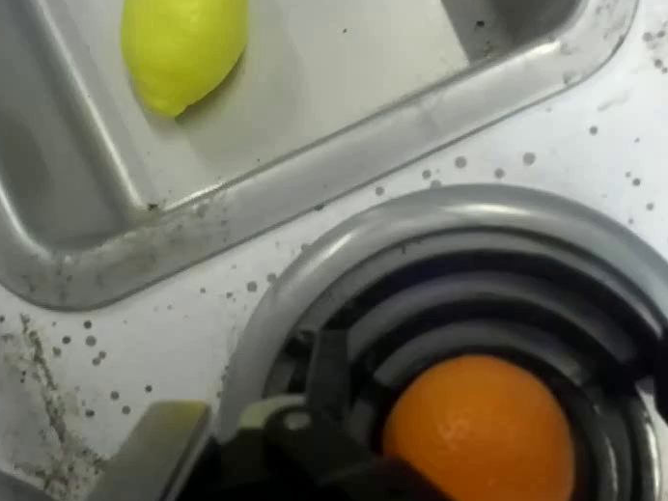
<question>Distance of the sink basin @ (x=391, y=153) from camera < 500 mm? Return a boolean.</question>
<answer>true</answer>
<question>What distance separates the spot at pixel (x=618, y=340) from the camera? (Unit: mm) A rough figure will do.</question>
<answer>180 mm</answer>
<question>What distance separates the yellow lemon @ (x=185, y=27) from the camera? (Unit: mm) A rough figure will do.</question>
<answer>229 mm</answer>
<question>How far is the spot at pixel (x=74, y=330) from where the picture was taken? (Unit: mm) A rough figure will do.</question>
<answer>204 mm</answer>
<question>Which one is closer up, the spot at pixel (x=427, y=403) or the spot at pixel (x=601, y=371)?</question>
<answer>the spot at pixel (x=427, y=403)</answer>
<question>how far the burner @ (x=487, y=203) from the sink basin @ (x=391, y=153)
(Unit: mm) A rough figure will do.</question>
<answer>30 mm</answer>
